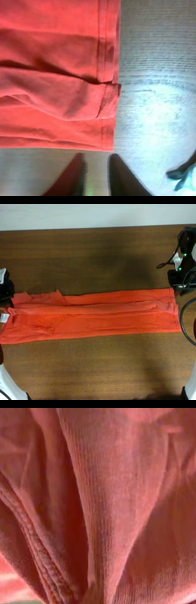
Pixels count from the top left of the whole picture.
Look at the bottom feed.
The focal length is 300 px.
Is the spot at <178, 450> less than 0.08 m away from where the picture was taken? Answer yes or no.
No.

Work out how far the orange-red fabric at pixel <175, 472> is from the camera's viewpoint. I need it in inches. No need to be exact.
8 in or so.

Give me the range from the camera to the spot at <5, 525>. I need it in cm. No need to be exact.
It's about 17 cm away.

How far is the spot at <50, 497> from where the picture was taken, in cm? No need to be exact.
Close to 17 cm.

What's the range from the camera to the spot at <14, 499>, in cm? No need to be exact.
About 17 cm.

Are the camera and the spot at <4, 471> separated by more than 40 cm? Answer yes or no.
No.

